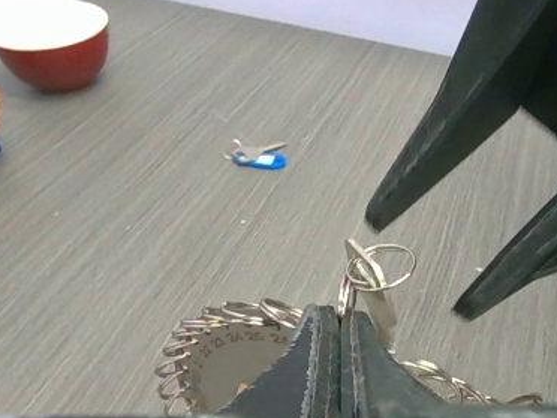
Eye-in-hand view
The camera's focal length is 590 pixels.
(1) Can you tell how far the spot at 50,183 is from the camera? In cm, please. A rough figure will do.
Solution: 53 cm.
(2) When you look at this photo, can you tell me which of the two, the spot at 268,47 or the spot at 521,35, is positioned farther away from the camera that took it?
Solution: The spot at 268,47.
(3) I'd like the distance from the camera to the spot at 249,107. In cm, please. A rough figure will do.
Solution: 62 cm.
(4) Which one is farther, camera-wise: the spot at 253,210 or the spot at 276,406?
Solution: The spot at 253,210.
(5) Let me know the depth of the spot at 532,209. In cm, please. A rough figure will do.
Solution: 48 cm.
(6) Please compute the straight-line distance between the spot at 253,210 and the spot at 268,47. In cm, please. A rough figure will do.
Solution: 31 cm.
